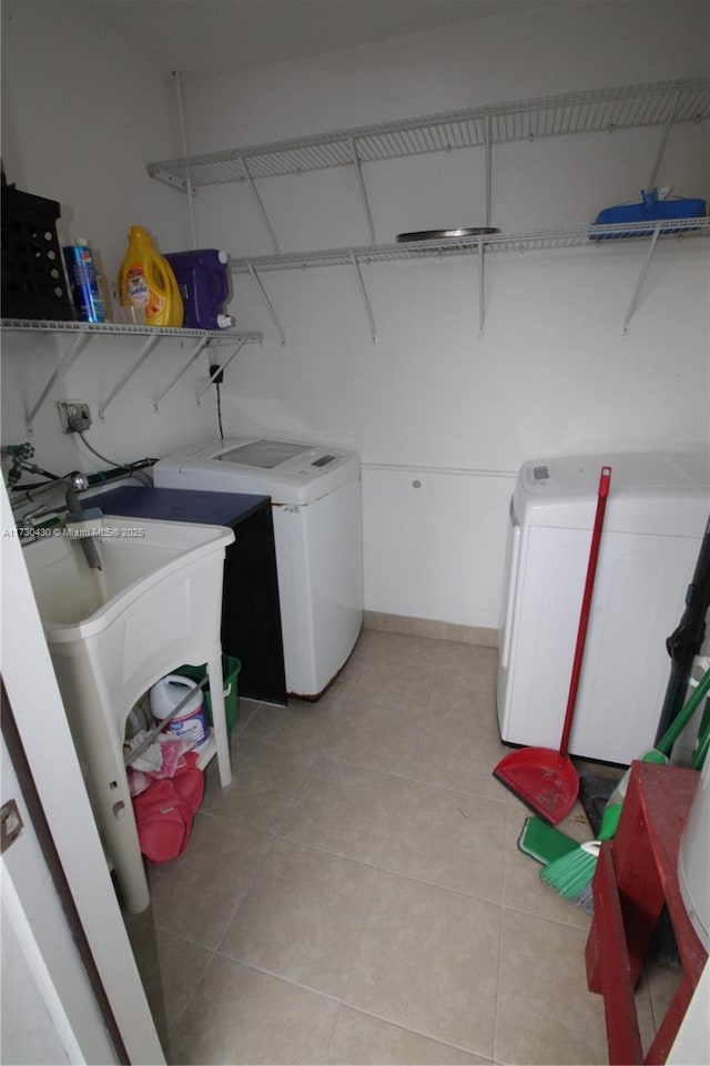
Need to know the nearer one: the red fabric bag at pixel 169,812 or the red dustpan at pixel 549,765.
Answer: the red fabric bag
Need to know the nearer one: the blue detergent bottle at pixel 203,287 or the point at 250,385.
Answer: the blue detergent bottle at pixel 203,287
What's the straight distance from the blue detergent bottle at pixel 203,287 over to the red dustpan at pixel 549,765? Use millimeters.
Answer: ~1663mm
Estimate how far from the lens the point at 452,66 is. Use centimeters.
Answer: ~161.9cm
